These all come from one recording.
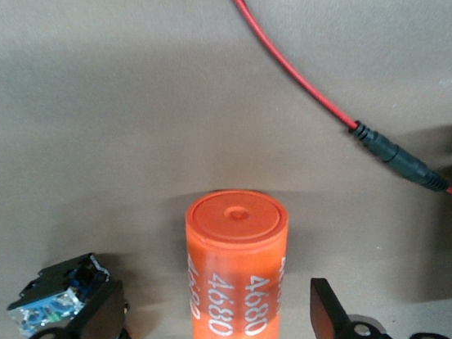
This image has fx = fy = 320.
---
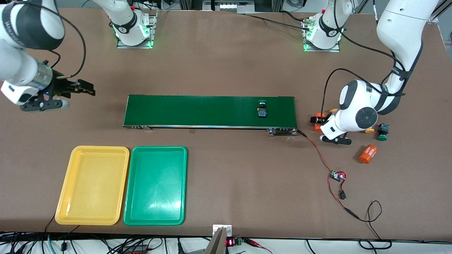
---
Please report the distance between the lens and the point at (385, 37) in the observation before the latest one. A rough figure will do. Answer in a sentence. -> The point at (385, 37) in the observation before the latest one sits about 132 millimetres away.
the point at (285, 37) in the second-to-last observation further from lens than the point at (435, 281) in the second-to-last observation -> no
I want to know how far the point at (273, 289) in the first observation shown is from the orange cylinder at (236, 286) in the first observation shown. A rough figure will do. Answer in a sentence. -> My estimate is 19 millimetres.
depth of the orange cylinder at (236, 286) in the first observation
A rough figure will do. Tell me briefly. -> 131 millimetres, roughly.
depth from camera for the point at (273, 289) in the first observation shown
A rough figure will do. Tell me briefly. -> Depth: 140 millimetres.
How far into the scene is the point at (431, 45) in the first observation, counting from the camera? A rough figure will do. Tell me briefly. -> About 133 millimetres.
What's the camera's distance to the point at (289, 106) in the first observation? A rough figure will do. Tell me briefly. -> 144 millimetres from the camera.
